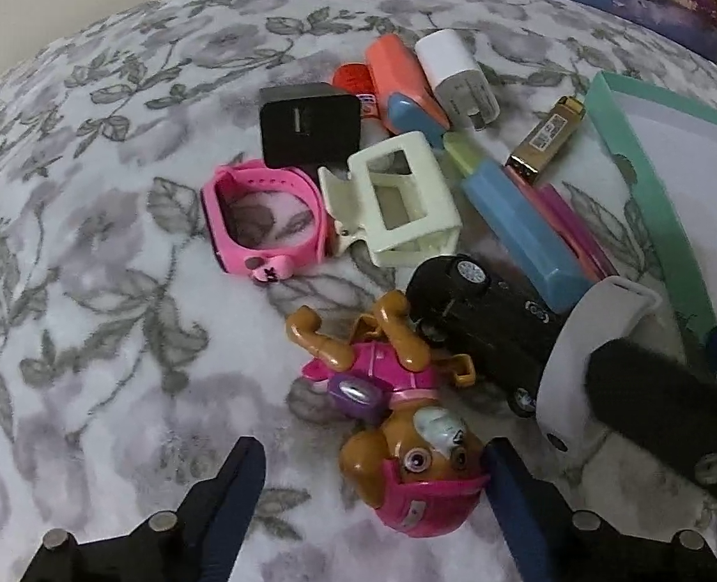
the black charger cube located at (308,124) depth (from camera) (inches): 6
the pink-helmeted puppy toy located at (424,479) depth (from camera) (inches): 4
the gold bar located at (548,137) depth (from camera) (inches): 7
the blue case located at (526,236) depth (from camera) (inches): 5
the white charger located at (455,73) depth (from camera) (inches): 6
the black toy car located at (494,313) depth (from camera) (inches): 5
